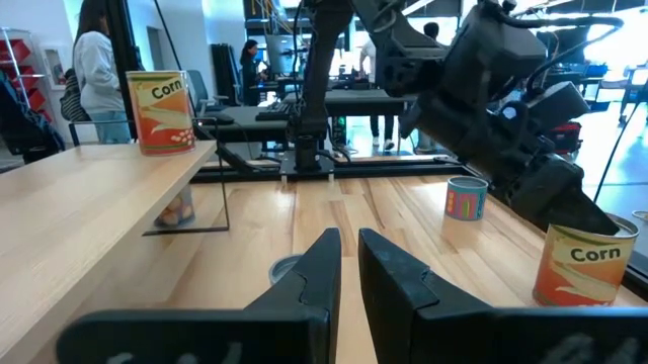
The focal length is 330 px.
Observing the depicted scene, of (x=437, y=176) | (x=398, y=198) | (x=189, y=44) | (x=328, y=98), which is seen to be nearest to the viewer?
(x=398, y=198)

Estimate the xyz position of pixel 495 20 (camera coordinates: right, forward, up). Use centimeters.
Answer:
(15.6, 29.4, 14.7)

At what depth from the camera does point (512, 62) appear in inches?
10.84

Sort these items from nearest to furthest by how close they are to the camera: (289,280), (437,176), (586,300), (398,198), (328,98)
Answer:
(289,280) → (586,300) → (398,198) → (437,176) → (328,98)

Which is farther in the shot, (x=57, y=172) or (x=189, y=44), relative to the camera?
(x=189, y=44)

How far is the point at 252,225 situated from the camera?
54.7cm

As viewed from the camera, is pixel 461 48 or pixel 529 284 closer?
pixel 461 48

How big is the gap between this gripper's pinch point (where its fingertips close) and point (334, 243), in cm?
1.9

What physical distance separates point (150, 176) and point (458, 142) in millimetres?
313

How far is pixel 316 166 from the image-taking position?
0.769 m

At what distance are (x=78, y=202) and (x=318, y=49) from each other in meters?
0.459

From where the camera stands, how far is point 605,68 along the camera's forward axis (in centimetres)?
405.8

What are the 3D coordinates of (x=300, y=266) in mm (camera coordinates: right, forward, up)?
(-6, 77, -20)

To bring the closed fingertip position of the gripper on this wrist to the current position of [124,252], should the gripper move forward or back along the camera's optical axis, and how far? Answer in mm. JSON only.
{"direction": "forward", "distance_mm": 98}

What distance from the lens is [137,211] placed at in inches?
9.67

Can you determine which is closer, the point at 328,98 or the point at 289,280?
the point at 289,280

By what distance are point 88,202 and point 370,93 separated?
1.179 m

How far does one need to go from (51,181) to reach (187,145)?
14.6 cm

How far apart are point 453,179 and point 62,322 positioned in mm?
561

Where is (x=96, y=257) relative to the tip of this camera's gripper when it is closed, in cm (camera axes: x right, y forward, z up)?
(-13.9, 7.4, -2.4)

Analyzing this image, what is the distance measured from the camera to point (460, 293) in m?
0.065

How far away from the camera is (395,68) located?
1.192 ft

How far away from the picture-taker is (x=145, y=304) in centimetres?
36.3

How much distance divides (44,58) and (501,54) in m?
5.412

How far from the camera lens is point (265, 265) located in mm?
436

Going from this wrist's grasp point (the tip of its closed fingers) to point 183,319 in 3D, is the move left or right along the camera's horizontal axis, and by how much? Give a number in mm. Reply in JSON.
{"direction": "left", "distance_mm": 26}

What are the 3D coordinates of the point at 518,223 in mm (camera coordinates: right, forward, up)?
(319, 532, -67)
